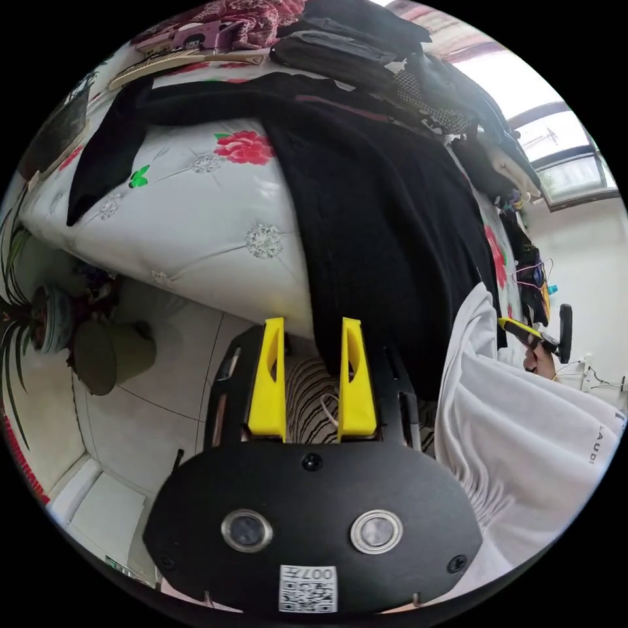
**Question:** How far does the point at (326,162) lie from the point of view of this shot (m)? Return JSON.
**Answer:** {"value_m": 0.181}

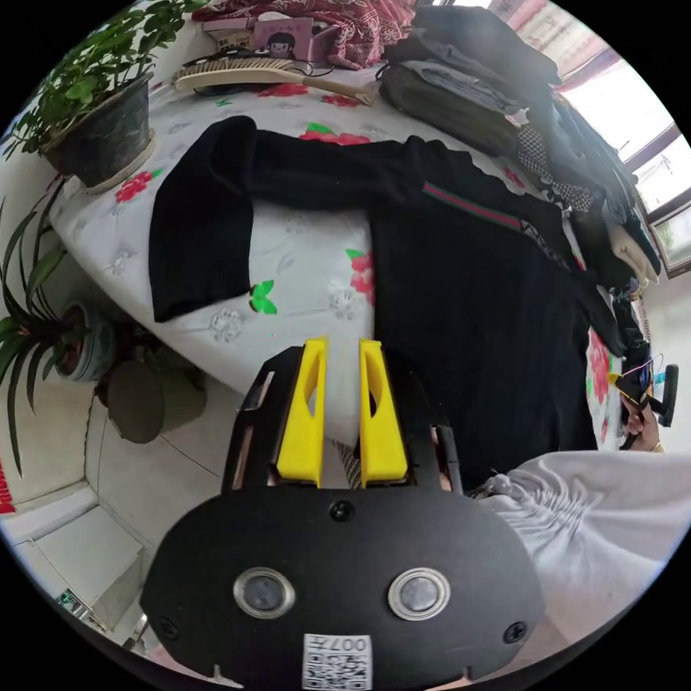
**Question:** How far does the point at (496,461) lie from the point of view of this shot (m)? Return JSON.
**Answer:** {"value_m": 0.238}

